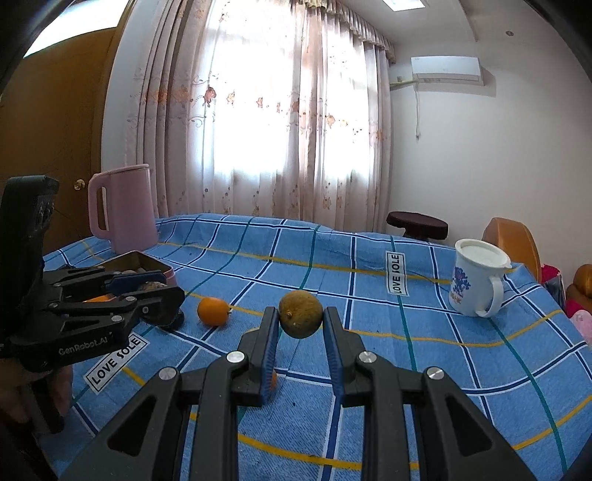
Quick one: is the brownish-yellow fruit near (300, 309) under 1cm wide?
no
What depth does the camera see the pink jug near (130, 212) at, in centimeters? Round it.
About 43cm.
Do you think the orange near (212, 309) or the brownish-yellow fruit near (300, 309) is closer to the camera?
The brownish-yellow fruit is closest.
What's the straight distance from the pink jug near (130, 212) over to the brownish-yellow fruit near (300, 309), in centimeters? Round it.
53cm
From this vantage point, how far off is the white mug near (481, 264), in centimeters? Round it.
Roughly 23cm.
